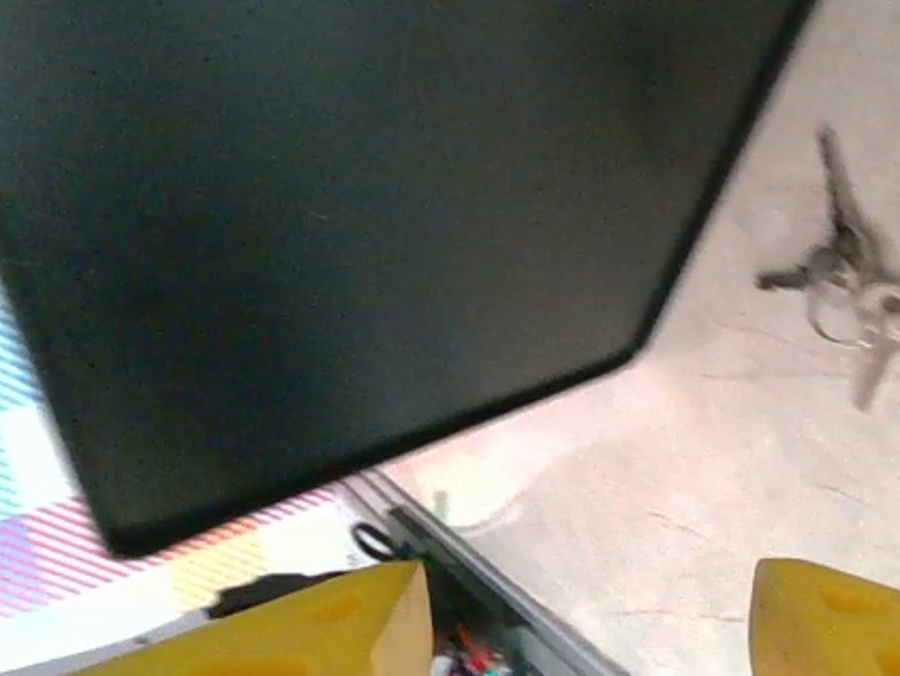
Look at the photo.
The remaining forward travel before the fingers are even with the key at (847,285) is 4.8 inches.
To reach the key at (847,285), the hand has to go right.
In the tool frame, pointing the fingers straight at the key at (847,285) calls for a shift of 2.6 inches right and 0.8 inches down.
